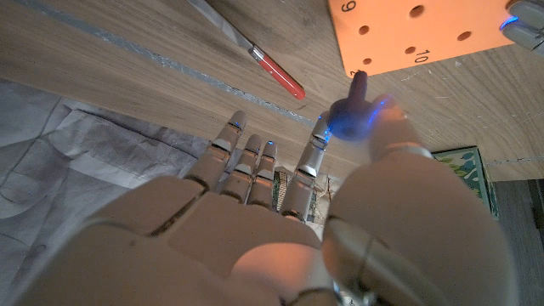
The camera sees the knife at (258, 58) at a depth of 218 mm.
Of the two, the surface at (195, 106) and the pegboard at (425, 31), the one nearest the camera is the pegboard at (425, 31).
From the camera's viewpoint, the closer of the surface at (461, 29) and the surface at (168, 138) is the surface at (461, 29).
